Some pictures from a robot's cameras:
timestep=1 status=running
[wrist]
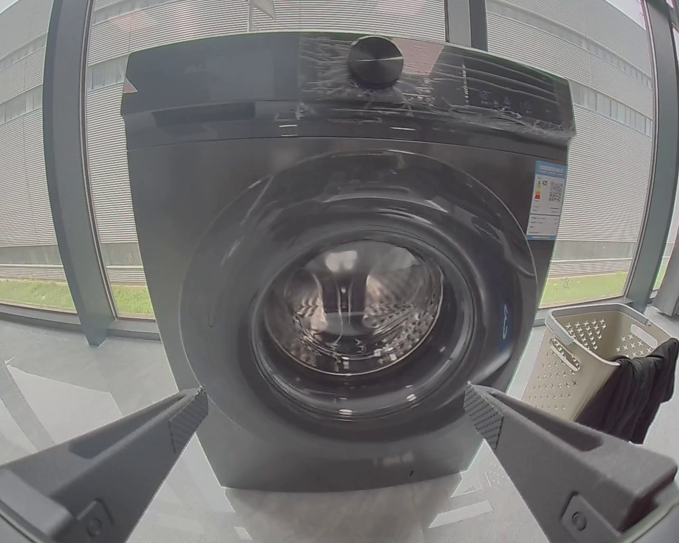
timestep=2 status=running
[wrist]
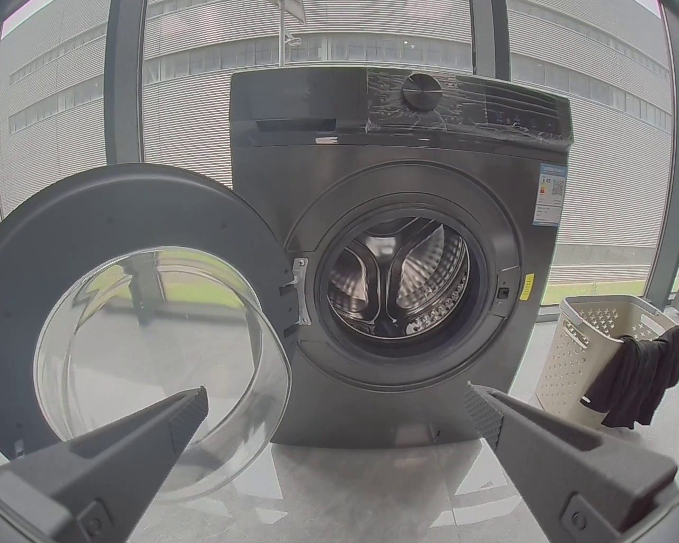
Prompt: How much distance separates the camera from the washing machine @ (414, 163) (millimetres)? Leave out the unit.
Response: 389

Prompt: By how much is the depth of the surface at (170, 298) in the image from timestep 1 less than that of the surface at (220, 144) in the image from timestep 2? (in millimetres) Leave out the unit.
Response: 651

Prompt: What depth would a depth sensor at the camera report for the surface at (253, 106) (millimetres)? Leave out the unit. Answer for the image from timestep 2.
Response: 353

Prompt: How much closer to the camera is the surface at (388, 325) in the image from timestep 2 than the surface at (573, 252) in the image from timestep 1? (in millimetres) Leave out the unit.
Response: 559

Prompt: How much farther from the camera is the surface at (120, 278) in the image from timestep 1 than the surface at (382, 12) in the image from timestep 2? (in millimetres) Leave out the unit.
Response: 209

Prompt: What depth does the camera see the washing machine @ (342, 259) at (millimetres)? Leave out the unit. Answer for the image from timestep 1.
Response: 362

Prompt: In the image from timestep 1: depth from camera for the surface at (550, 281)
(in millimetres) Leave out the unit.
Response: 1180

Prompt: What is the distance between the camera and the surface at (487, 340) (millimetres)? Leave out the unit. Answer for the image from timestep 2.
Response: 518

